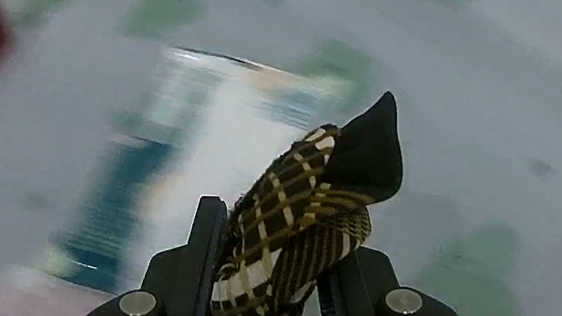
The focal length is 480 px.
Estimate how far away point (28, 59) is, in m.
0.277
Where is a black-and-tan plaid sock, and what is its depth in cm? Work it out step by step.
Location: (303, 218)
Edge pixels: (242, 197), (330, 266)
Apparent size = √((330 − 242)² + (266 − 197)²) = 112 px
True size ≈ 2.1 cm
Depth = focal length × true size ÷ apparent size = 480 × 2.1 ÷ 112 = 9.0 cm
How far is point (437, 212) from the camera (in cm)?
19.6
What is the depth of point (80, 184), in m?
0.212
